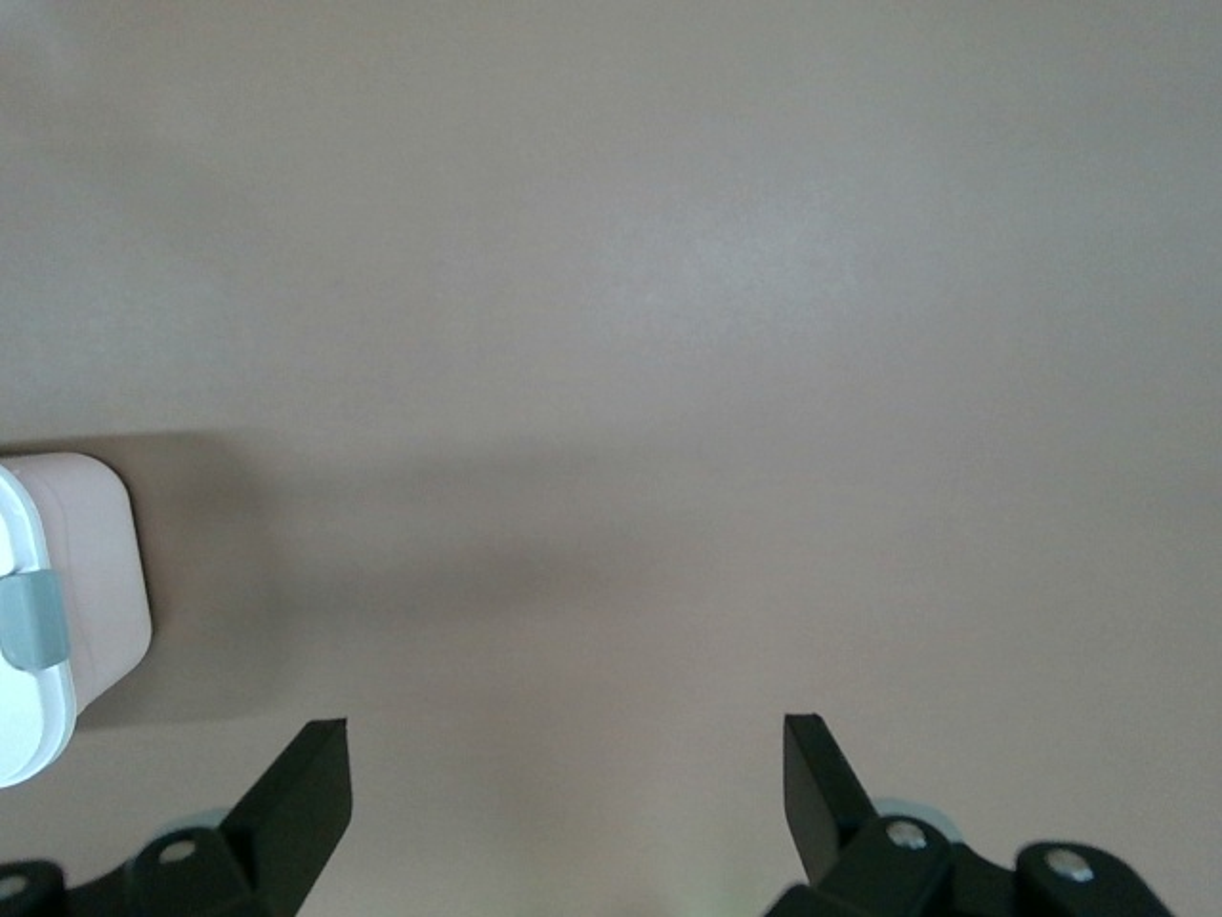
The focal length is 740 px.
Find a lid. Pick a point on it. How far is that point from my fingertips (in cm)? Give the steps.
Where the fingertips would meet: at (567, 730), depth ≈ 16.4 cm
Lid: at (35, 673), depth ≈ 48.6 cm
Forward = object depth - fingertip depth = 48.6 - 16.4 = 32.2 cm
Right of the fingertips ≈ -37.4 cm
Down from the fingertips ≈ 8.1 cm
Straight-line distance = sqrt(forward^2 + right^2 + down^2) = sqrt(32.2^2 + (-37.4)^2 + 8.1^2) = 50.0 cm
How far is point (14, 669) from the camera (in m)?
0.48
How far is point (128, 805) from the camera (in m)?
0.67
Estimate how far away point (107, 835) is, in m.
0.67
